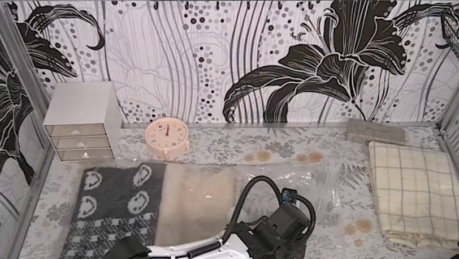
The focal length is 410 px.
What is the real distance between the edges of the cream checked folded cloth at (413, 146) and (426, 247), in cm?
27.2
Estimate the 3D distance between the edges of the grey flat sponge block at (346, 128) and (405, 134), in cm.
17.0
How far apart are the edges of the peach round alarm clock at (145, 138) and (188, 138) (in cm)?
12.2
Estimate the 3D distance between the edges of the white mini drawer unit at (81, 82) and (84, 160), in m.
0.215
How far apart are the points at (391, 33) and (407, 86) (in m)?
0.193
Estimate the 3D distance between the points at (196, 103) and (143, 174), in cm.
29.9
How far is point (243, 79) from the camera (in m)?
1.155
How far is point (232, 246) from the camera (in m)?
0.621
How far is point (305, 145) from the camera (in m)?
1.192
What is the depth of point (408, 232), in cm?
97.3
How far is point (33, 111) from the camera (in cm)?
117.8
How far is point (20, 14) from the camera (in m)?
0.990
